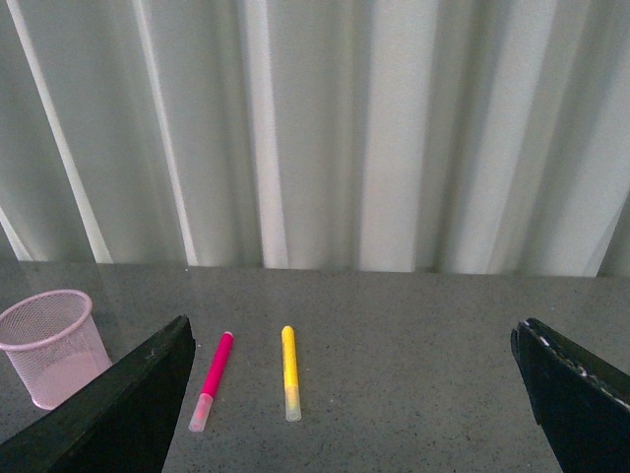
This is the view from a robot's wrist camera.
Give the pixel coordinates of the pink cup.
44,349
